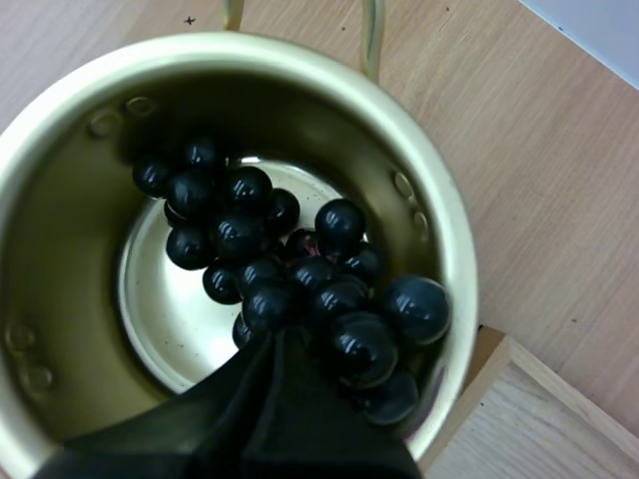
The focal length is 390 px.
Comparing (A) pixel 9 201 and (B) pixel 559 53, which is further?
(B) pixel 559 53

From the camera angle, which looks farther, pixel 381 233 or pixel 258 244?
pixel 381 233

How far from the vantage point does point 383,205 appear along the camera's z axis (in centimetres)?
15.8

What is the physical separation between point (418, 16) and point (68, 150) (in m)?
0.18

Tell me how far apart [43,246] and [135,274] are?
46mm

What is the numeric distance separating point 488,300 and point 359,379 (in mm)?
113

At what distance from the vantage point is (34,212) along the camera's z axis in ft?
0.44

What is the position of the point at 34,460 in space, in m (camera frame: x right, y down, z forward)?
(-0.088, 0.066, 0.117)

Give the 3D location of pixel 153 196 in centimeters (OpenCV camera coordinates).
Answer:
(-7.2, -2.0, 16.2)

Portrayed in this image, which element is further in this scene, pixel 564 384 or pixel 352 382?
pixel 564 384

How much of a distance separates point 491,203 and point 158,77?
0.521 ft

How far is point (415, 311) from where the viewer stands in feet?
0.37

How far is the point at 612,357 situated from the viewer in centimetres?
18.9

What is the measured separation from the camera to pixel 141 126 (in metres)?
0.15

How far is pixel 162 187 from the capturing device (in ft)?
0.52

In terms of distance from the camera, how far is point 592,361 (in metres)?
0.19

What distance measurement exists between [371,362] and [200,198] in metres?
0.09

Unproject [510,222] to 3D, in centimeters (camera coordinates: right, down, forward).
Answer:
(9.4, -1.1, 19.4)

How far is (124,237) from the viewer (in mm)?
179

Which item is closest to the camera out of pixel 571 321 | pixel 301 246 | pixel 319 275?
pixel 319 275

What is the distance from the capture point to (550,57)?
0.655 ft

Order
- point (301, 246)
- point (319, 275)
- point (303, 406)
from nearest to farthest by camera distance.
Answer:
point (303, 406) → point (319, 275) → point (301, 246)

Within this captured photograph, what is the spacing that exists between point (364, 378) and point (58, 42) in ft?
0.73
